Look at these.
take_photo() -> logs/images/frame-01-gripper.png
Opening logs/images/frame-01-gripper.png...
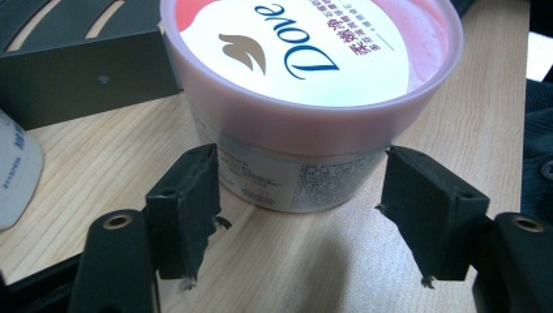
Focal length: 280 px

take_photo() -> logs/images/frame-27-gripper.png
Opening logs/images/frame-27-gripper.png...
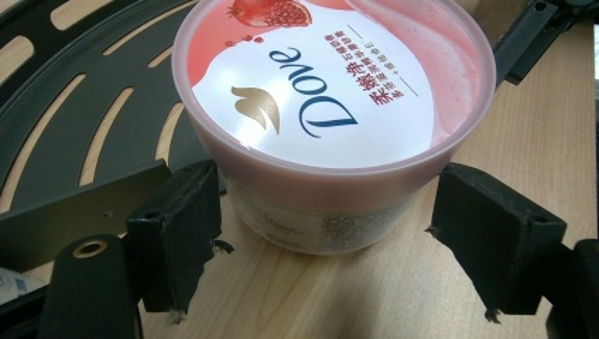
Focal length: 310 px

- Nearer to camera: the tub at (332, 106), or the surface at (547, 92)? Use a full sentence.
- Of the tub at (332, 106) and the surface at (547, 92), the lower depth value goes to the tub at (332, 106).
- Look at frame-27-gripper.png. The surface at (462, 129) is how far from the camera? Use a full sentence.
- The camera is separated from the surface at (462, 129) by 7 centimeters.
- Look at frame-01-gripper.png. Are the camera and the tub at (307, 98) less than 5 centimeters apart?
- no
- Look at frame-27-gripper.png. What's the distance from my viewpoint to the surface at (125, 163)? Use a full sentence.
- The surface at (125, 163) lies at roughly 17 centimeters from the camera.
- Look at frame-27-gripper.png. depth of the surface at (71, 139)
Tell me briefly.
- The surface at (71, 139) sits 18 centimeters from the camera.
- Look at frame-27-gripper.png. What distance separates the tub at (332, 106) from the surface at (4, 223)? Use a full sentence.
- The estimated distance from the surface at (4, 223) to the tub at (332, 106) is 13 centimeters.
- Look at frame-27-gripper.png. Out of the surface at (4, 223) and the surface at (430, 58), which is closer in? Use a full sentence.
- The nearer to the camera, of the surface at (4, 223) and the surface at (430, 58), is the surface at (430, 58).
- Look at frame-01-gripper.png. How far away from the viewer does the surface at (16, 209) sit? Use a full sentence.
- Measured from the camera, the surface at (16, 209) is 11 centimeters away.
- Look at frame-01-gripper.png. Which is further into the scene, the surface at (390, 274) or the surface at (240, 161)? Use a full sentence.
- From the camera's viewpoint, the farther of the surface at (390, 274) and the surface at (240, 161) is the surface at (390, 274).
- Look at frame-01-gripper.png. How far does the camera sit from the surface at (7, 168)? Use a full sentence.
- The surface at (7, 168) lies at roughly 11 centimeters from the camera.
